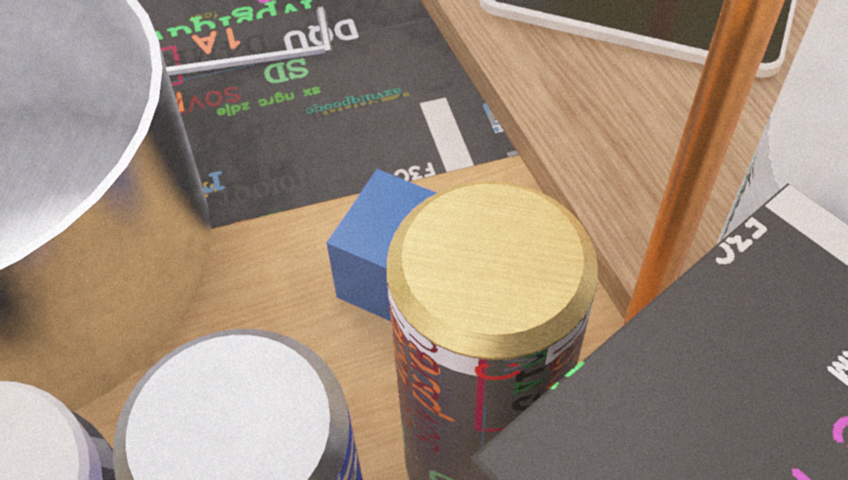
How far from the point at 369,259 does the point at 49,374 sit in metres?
0.120

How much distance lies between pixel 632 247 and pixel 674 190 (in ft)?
0.296

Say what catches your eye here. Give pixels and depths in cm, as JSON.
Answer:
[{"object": "can", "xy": [482, 316], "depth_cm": 22.0}]

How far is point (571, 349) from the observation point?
0.233m

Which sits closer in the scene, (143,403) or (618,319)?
(143,403)

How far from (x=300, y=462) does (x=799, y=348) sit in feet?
0.341

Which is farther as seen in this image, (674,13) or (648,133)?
(674,13)

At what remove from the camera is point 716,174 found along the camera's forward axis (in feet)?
0.898

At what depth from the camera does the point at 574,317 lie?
22.2cm

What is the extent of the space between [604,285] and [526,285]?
0.531 feet

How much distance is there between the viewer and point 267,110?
0.441m

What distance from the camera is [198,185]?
14.98 inches

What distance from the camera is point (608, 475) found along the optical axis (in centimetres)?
15.7

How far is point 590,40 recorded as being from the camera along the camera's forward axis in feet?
1.439

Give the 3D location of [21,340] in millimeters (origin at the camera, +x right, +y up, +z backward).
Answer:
(-133, -33, -306)

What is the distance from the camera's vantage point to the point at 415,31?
0.470 metres

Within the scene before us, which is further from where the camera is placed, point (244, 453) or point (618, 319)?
point (618, 319)

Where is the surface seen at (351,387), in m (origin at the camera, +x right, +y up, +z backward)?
(-0.028, -0.057, -0.357)
